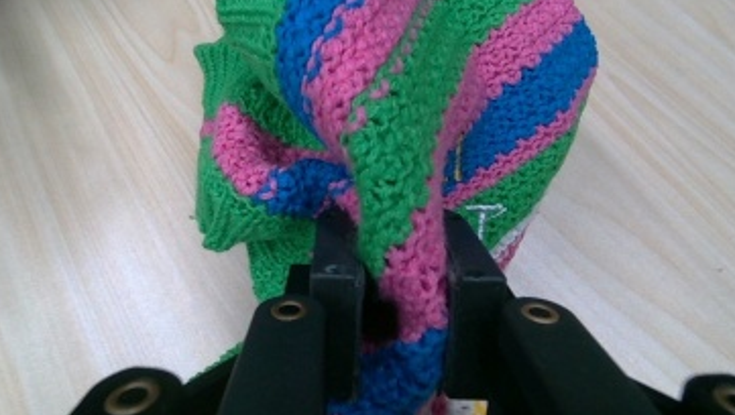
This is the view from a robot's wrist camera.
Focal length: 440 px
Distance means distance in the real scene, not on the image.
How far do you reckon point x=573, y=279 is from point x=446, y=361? 0.142 meters
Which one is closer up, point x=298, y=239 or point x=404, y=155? point x=404, y=155
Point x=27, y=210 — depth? 0.212 meters
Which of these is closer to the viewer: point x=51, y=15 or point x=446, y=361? point x=446, y=361
